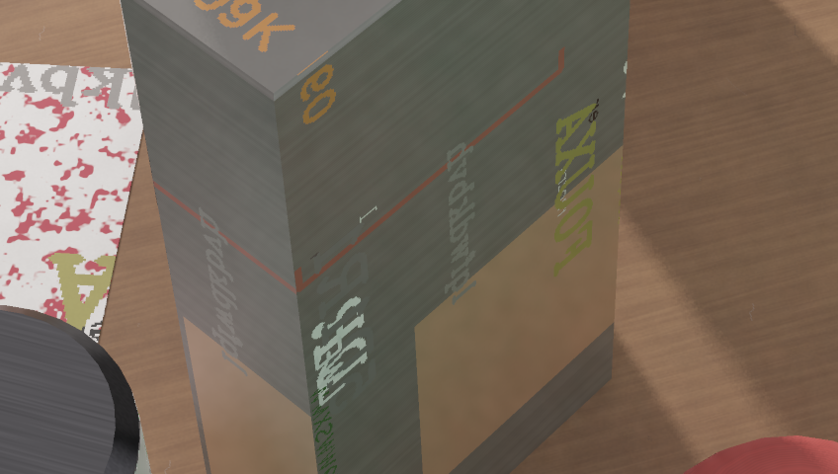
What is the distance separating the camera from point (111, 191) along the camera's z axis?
0.658m

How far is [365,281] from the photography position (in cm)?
49.0

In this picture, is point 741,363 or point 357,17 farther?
point 741,363

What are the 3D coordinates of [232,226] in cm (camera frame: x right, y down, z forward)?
(-3.5, -0.2, 47.4)

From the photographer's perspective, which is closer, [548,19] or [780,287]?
[548,19]

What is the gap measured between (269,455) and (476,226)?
0.069 meters

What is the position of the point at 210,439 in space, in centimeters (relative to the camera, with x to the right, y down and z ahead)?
(-4.6, 4.5, 55.5)

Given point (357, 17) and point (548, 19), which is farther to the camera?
point (548, 19)

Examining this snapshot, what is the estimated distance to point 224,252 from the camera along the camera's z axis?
0.484 meters

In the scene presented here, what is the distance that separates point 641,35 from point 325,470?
8.25 inches

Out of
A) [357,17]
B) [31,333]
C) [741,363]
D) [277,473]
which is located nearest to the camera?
[357,17]

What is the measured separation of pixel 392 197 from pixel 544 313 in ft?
0.305

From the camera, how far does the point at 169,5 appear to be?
1.451 ft

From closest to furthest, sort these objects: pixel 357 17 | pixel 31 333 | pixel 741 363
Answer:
pixel 357 17
pixel 31 333
pixel 741 363

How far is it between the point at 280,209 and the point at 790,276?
0.216 metres

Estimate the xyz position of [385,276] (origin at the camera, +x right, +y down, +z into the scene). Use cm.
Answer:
(-0.7, 0.8, 49.6)

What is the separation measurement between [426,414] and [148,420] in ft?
0.315

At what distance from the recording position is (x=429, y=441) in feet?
1.820

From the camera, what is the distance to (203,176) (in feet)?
1.541

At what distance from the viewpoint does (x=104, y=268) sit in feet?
2.107

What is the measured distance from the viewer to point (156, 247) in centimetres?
64.6

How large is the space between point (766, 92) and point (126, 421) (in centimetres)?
26.2

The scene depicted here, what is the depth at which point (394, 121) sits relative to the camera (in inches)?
18.28
